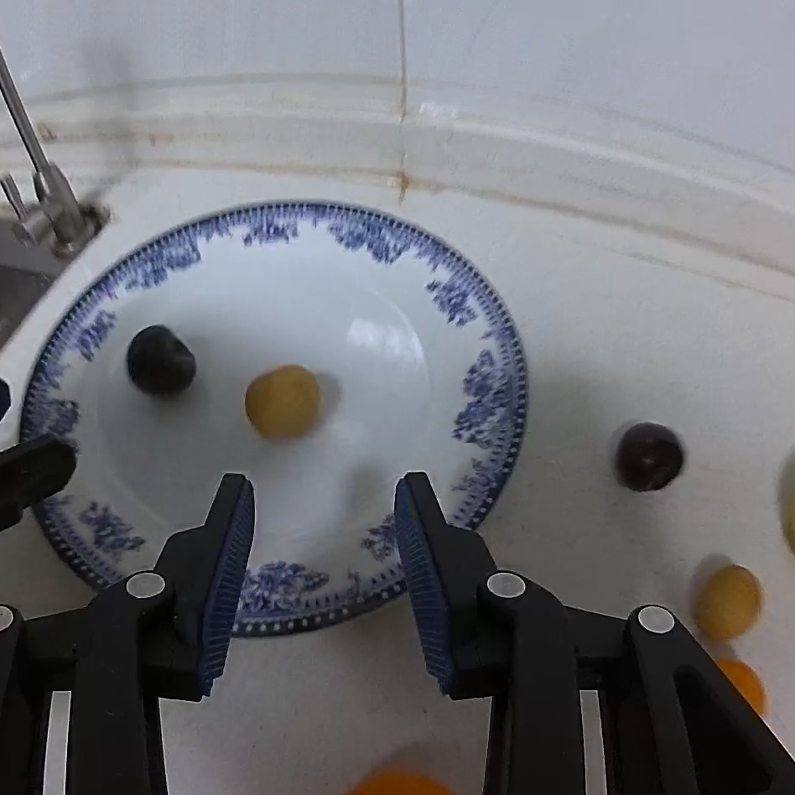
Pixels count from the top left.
Since the yellow fruit at x=281, y=402 won't move, the plate at x=493, y=376 must go to the left in the image to meet it.
Carrying the dark fruit at x=159, y=360 to the yellow fruit at x=281, y=402 means a horizontal move to the right in the frame.
